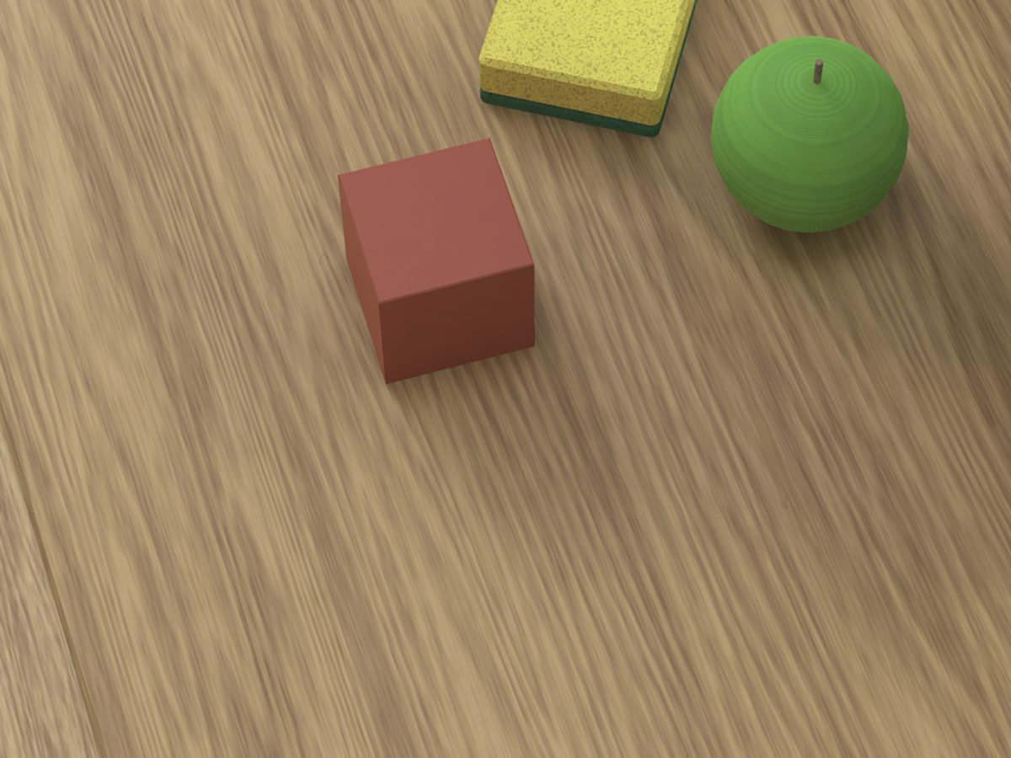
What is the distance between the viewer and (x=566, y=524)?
3.019 feet

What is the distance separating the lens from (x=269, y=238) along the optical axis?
0.975m

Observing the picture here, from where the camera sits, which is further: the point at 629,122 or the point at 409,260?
the point at 629,122

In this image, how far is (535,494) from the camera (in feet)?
3.037

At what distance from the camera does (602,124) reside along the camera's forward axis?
0.993 m

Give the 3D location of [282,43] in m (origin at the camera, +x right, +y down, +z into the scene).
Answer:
(-0.077, -0.116, 1.016)

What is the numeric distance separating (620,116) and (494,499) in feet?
0.482

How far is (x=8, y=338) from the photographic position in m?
0.957

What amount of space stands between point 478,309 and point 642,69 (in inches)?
4.41

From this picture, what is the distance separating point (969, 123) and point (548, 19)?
147 mm

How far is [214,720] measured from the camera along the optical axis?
0.888 m

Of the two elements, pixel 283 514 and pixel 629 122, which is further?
pixel 629 122

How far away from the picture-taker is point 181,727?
887 millimetres

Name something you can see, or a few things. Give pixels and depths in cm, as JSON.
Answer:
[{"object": "cube", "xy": [438, 260], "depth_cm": 91.1}]

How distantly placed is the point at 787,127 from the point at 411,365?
0.141 meters

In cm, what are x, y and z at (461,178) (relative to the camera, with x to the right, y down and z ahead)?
(-1.4, -6.3, 92.6)

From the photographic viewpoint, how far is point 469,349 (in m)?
0.943
